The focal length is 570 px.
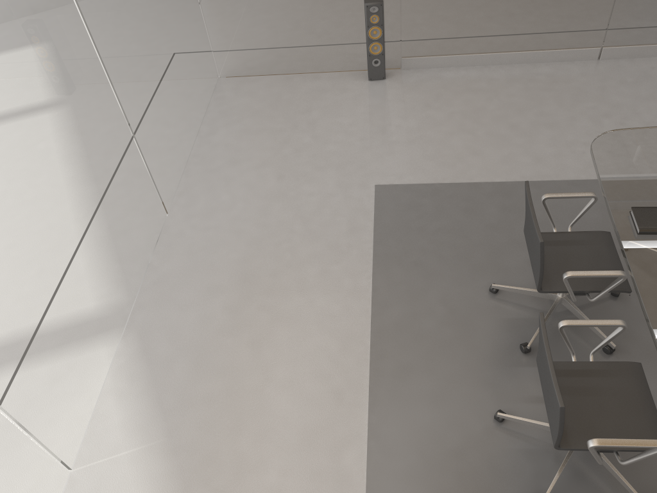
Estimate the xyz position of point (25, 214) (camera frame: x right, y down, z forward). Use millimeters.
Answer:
(-1377, -147, 2589)

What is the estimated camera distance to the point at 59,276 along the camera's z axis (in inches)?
112

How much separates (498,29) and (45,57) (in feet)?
11.9

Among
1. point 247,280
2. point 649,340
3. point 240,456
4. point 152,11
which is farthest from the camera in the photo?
point 152,11

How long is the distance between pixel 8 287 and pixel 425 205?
2.59 meters

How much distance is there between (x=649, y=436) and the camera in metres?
2.33

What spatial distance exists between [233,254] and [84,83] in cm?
138

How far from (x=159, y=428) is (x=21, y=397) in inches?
29.2

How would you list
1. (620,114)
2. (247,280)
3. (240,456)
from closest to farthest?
(240,456) < (247,280) < (620,114)

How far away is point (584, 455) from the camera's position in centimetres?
272

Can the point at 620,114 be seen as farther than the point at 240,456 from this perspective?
Yes

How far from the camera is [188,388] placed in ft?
10.4

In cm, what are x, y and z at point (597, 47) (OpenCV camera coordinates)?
(231, -171, 490)

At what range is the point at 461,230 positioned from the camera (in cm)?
378

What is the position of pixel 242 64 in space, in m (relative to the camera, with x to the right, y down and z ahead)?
(-0.80, -1.69, 5.29)

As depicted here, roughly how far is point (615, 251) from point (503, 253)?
2.40 ft

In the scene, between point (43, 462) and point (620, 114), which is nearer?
point (43, 462)

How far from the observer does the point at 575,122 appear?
14.5ft

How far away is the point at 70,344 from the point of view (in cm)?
293

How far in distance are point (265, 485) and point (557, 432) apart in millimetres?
1389

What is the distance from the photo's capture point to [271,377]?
3.18 meters

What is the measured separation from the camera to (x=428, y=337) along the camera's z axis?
3242 mm
